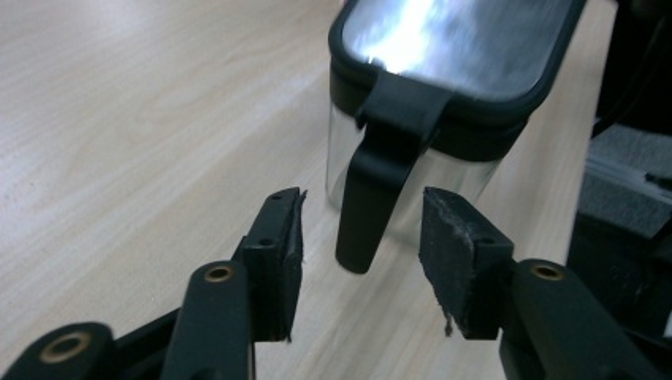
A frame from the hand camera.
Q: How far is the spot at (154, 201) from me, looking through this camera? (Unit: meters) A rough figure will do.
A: About 0.18 meters from the camera.
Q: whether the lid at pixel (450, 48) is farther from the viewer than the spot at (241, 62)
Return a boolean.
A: false
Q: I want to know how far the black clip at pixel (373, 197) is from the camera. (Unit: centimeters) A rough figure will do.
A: About 11 centimeters from the camera.
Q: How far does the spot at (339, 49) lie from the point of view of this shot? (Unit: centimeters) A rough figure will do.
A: The spot at (339, 49) sits about 12 centimeters away.
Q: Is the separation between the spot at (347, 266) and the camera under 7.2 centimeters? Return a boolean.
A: false
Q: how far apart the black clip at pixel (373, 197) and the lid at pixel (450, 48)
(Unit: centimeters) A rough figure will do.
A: Approximately 5 centimeters.
